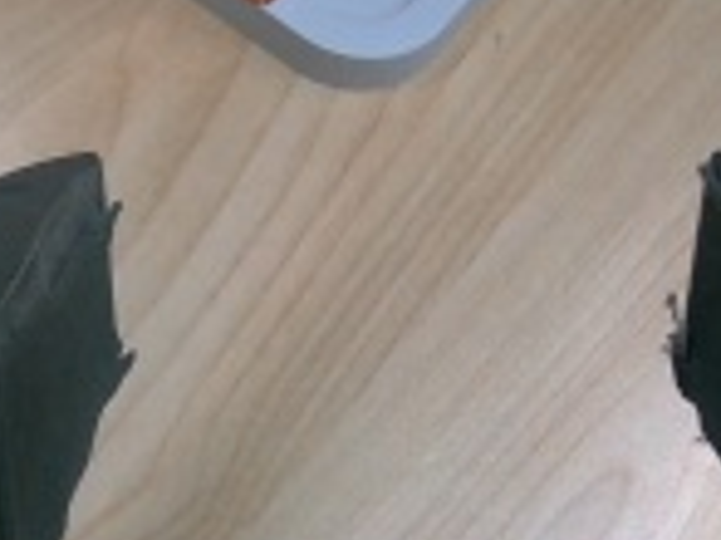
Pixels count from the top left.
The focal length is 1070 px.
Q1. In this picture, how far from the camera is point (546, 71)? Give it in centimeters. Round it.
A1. 24 cm, roughly.

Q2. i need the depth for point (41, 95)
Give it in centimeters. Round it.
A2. It's roughly 21 cm from the lens.

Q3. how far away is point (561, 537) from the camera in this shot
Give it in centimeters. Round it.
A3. I'd estimate 20 cm.

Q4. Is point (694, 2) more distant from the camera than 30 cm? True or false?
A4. false

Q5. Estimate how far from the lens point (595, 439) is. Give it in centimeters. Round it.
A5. Maybe 21 cm.

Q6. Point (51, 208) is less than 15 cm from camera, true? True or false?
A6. true

